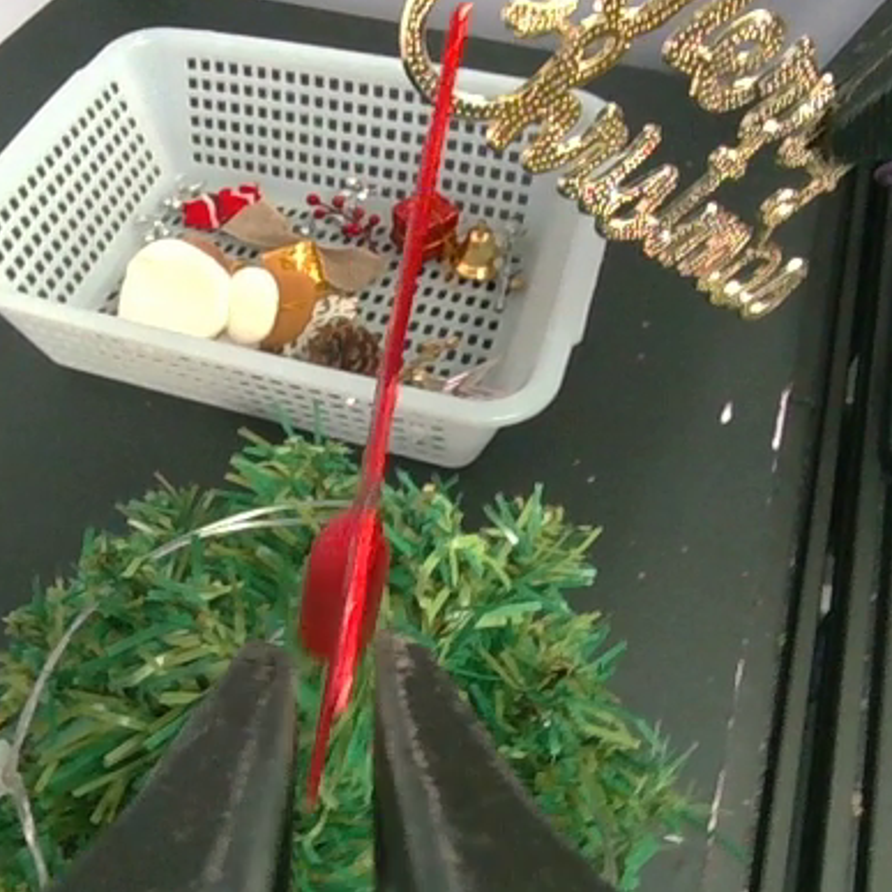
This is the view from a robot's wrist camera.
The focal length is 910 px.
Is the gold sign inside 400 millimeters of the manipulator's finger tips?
Yes
